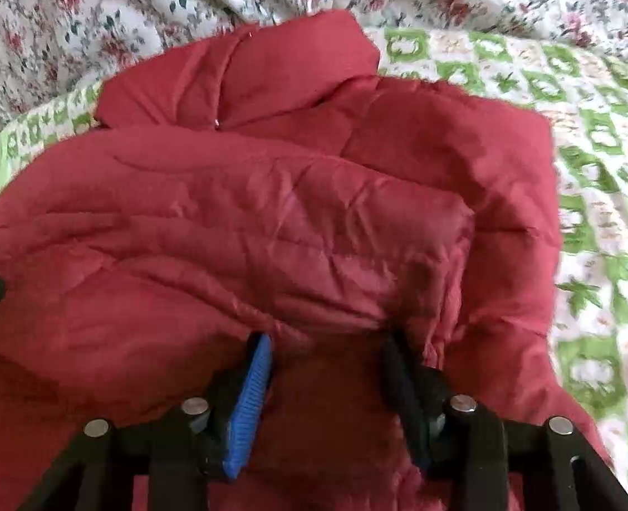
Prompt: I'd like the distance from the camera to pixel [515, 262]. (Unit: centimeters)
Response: 11.3

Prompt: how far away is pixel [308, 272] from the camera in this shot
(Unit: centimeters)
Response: 11.7

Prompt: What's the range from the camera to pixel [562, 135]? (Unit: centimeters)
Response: 19.7

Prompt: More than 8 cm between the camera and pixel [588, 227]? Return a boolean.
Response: True

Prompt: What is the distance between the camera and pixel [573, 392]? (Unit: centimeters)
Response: 11.7

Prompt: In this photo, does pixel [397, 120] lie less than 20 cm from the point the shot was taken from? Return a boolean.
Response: True

